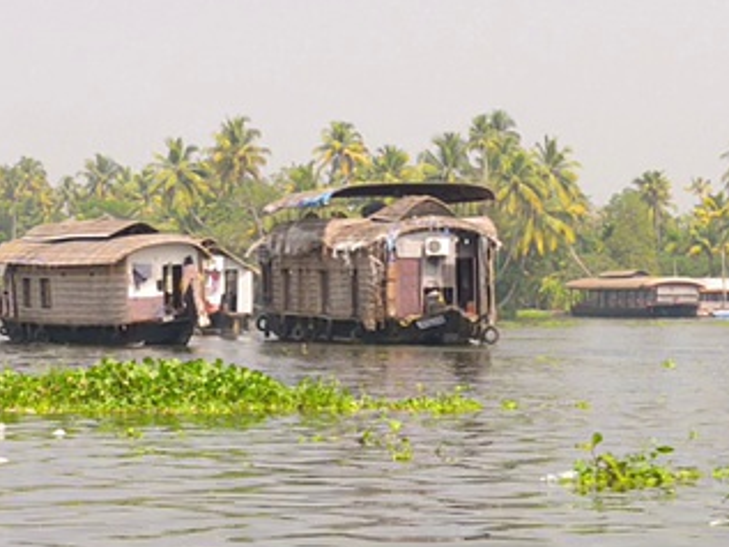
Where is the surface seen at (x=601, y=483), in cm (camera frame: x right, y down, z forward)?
(212, 189, 1698)

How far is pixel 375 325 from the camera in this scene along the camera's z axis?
59.7m

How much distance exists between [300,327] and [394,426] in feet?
149

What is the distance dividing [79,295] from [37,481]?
46616 millimetres

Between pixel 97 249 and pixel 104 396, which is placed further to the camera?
pixel 97 249

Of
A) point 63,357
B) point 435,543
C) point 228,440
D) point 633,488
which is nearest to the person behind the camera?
point 435,543

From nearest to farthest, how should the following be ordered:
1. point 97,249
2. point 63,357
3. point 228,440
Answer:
point 228,440 → point 63,357 → point 97,249

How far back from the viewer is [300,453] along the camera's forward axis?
2061cm

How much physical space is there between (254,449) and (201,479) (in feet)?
10.8

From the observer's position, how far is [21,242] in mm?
71825

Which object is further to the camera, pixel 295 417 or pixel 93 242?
pixel 93 242

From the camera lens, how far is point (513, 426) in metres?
25.4

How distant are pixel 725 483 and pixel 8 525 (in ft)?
22.8

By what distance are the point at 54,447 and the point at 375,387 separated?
1473cm

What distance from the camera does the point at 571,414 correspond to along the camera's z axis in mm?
28467

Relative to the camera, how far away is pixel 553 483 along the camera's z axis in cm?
1759

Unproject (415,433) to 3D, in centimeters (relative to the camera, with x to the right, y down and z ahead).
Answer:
(63, 200, 2376)

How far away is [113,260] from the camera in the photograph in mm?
60427

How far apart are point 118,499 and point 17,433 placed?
7.23 metres

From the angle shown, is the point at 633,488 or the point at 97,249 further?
the point at 97,249

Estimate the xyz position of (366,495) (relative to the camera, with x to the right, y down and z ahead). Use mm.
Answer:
(20, 1944, 16605)

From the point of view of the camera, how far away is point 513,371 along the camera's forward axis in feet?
143

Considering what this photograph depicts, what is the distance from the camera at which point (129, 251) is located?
2411 inches
